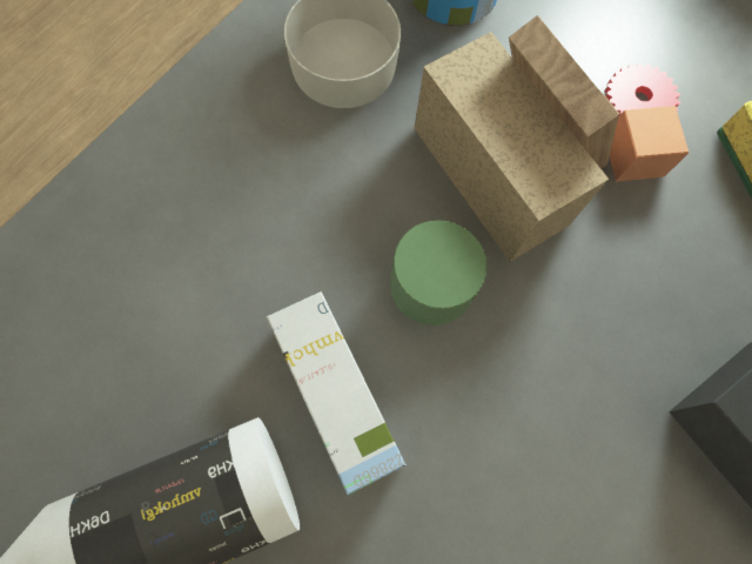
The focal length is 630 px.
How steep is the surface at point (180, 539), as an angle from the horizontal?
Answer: around 23 deg
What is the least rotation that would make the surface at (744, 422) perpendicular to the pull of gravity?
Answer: around 0 deg
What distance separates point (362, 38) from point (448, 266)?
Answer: around 19 centimeters
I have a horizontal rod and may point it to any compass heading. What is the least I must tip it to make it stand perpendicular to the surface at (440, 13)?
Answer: around 0 deg
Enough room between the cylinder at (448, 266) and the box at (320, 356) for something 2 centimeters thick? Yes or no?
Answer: yes
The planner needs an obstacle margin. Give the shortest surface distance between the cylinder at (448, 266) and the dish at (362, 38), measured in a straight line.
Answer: around 11 centimeters
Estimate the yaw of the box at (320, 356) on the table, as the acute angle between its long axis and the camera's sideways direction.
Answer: around 64 deg
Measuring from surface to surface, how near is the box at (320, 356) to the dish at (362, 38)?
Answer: around 14 centimeters
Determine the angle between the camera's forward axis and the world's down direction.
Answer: around 17 deg
